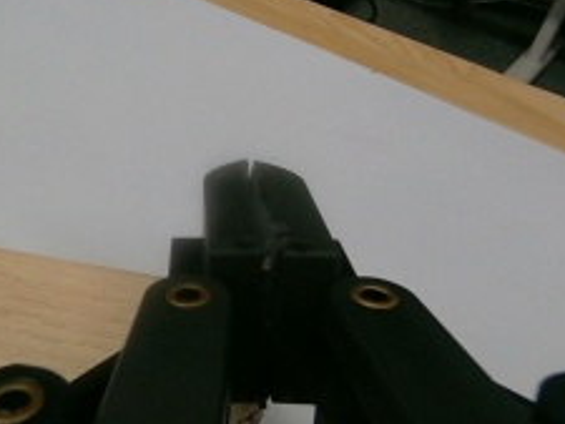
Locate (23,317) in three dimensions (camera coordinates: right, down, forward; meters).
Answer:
(-0.042, 0.017, 0.084)

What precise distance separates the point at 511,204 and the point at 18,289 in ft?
0.913

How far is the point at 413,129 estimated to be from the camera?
34.7 centimetres

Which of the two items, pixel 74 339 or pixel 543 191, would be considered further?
pixel 543 191

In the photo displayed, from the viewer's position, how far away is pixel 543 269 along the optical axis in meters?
0.283

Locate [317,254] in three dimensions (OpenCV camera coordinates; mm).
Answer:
(5, 6, 79)

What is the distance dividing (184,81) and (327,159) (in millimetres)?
110

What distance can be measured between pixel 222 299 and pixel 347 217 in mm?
220

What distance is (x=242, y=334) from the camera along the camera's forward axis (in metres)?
0.082

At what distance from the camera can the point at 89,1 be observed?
407mm

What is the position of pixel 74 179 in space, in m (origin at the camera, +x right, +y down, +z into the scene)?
(-0.112, -0.017, 0.278)

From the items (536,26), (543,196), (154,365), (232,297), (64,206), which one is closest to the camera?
(154,365)

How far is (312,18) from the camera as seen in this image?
18.47 inches

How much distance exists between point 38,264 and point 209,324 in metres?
0.041

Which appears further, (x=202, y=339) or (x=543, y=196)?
(x=543, y=196)

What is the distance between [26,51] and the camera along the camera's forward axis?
1.153 ft

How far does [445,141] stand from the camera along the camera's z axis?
1.121 feet

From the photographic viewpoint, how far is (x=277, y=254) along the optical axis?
80 millimetres

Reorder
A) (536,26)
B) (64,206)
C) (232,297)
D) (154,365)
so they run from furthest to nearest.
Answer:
1. (536,26)
2. (64,206)
3. (232,297)
4. (154,365)

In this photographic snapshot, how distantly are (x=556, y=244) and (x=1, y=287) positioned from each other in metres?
0.277

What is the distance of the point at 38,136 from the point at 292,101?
15.8 centimetres

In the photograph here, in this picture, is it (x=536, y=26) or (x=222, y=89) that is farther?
(x=536, y=26)

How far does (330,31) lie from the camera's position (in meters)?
0.457
